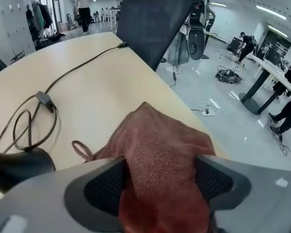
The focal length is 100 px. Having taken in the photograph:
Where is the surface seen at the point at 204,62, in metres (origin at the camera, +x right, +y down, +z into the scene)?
(1.454, -1.332, 2.021)

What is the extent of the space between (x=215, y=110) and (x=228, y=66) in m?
2.18

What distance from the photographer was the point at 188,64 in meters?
1.86

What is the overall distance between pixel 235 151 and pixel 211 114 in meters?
0.51

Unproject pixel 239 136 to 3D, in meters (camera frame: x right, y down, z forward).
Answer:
(1.093, 0.264, 0.898)

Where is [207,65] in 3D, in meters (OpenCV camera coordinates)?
(1.439, -1.180, 1.912)

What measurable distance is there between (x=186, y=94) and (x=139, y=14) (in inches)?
46.05

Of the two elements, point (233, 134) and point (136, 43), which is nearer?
point (136, 43)

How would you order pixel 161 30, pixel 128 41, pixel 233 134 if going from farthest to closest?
1. pixel 233 134
2. pixel 128 41
3. pixel 161 30

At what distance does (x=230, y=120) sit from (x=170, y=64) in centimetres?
146.0

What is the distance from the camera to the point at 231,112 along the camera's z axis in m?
1.11

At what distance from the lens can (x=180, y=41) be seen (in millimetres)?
1230

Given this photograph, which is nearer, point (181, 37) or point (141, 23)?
point (141, 23)

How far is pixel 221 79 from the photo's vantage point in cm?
156.4

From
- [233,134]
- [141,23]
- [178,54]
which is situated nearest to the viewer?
[141,23]

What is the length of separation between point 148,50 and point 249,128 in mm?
1575

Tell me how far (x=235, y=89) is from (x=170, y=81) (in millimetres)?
1319

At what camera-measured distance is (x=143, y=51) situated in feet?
1.15

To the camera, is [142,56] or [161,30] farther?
[142,56]

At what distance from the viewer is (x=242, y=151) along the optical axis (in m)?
0.79

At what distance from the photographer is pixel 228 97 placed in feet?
4.21

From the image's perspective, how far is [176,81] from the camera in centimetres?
145.1

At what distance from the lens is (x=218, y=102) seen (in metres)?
1.21
